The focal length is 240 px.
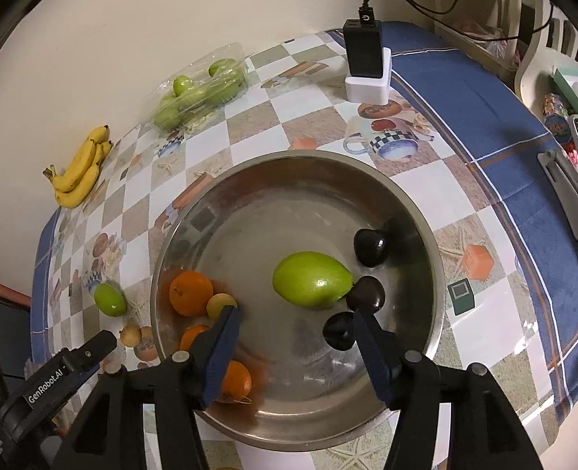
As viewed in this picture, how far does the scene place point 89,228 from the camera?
33.1cm

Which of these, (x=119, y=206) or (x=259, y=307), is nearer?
(x=259, y=307)

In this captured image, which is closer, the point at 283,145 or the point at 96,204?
the point at 283,145

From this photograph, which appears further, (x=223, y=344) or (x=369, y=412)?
(x=369, y=412)

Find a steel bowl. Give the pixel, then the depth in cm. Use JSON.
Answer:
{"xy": [419, 230], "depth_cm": 14.1}

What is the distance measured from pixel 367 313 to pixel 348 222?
4.18 inches

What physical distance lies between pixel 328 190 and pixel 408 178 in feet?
0.247

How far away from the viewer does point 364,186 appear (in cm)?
17.5

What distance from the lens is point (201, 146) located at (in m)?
0.290

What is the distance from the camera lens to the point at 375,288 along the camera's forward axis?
5.90 inches

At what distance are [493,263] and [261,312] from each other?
19.9cm

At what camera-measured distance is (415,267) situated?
14.7 centimetres

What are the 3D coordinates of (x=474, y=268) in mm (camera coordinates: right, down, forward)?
(146, 24, 145)

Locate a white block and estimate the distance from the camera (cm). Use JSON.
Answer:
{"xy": [367, 91], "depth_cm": 22.3}

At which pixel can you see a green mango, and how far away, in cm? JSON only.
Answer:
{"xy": [312, 280], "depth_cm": 15.0}

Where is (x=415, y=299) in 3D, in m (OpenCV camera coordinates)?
(0.087, 0.043, 0.143)

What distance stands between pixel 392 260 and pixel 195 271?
0.162m

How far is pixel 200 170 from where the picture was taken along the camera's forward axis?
271mm

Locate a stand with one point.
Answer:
(568,194)

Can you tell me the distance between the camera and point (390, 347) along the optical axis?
7.4cm

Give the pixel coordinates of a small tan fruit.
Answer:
(218, 304)

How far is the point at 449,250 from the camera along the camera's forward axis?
0.517 feet
